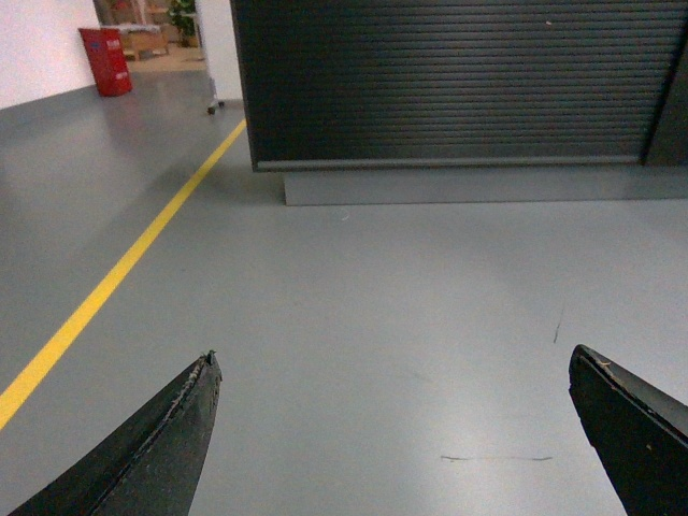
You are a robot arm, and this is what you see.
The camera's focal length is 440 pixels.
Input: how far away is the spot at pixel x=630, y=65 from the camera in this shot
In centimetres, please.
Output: 132.2
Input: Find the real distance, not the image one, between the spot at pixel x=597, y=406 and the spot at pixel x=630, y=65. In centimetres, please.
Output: 160.8
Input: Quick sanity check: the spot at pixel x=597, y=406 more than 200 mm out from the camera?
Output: Nope.
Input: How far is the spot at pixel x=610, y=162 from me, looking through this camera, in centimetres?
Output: 146.7
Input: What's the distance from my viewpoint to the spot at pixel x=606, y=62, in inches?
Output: 52.0
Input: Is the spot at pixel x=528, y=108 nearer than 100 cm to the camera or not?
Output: Nope.
